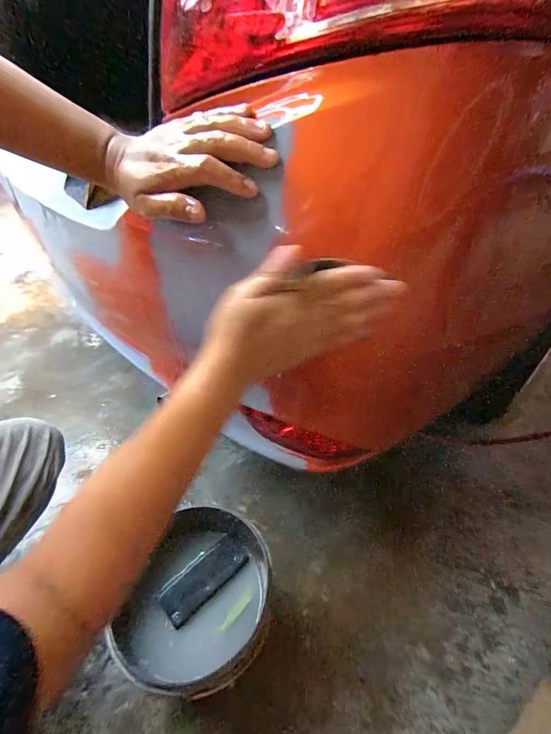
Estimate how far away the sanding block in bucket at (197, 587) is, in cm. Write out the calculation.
Edges: (165, 615), (241, 542)
Real size ≈ 17.5 cm
Apparent size = sqrt((241 - 165)^2 + (615 - 542)^2) = 105 px
Focal length ≈ 330 px
Depth = focal length * real size / apparent size = 330 * 17.5 / 105 = 55.0 cm
